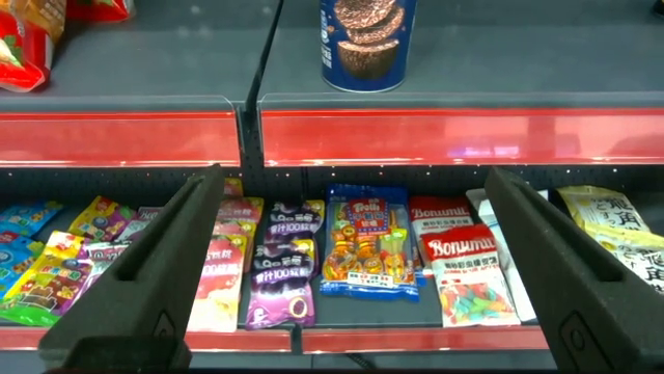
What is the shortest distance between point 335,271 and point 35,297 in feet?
1.603

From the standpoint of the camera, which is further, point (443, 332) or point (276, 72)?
point (443, 332)

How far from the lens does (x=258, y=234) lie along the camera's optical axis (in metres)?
0.630

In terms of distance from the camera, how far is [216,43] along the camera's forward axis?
0.342 metres

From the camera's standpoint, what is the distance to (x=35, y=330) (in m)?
0.530

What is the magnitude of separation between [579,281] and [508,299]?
55.1 centimetres

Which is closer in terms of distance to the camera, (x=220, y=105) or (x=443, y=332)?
(x=220, y=105)

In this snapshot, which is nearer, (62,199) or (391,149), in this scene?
(391,149)

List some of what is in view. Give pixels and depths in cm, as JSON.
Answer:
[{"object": "blue can", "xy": [365, 42], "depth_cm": 25.0}]

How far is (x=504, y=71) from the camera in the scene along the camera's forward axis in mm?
290

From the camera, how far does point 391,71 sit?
26.7 centimetres

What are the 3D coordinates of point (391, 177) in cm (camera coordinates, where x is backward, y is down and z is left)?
(-68.7, -3.0, -12.3)

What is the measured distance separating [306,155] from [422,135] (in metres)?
0.100

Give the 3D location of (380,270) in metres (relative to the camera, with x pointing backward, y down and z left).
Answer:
(-0.562, 0.130, -0.081)

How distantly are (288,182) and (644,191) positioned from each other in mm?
766

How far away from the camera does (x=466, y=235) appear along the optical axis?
602 millimetres

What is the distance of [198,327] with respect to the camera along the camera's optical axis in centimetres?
50.5

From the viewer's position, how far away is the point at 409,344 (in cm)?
53.5
